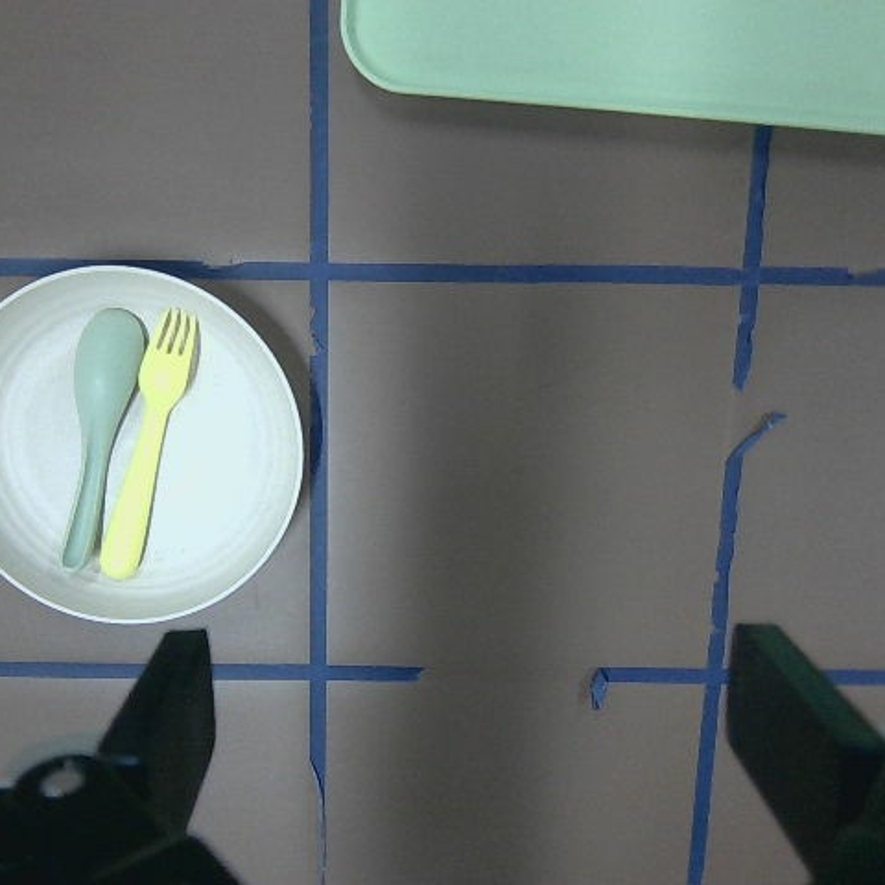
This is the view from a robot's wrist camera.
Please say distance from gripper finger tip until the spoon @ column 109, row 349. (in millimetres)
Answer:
Looks like 363 mm.
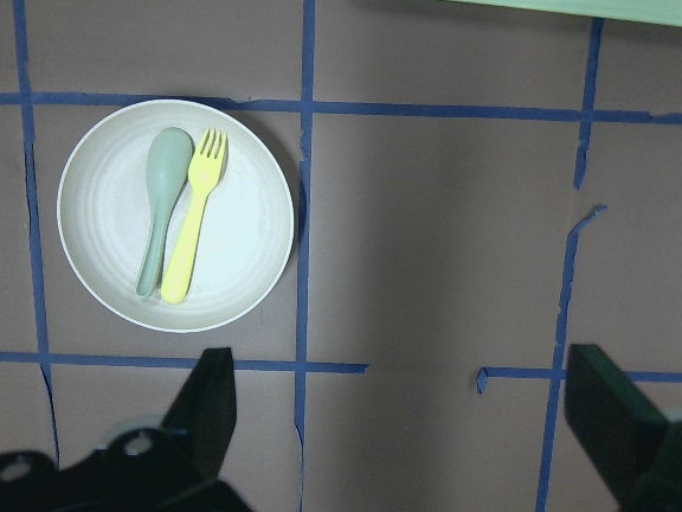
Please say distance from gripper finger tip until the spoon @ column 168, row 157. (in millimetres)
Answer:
Looks like 360 mm.
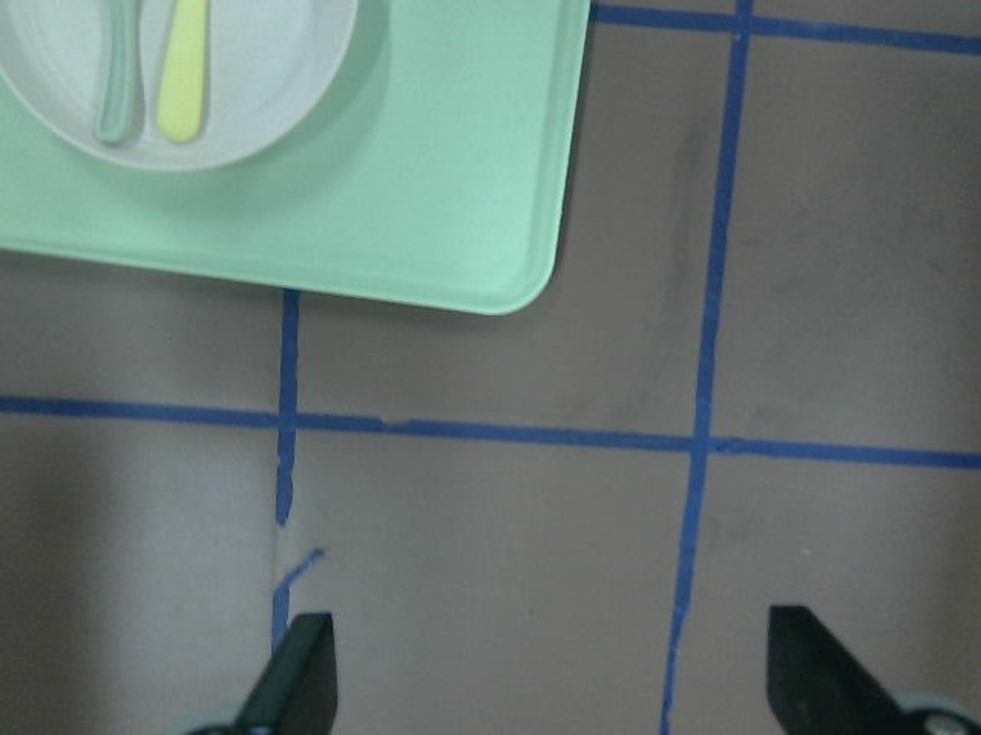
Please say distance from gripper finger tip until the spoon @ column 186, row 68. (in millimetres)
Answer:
Looks like 362 mm.
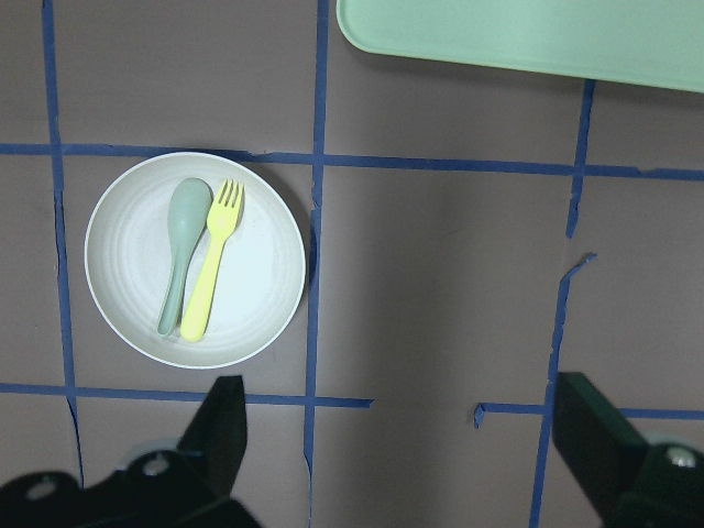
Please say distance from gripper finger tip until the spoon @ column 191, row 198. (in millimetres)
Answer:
Looks like 356 mm.
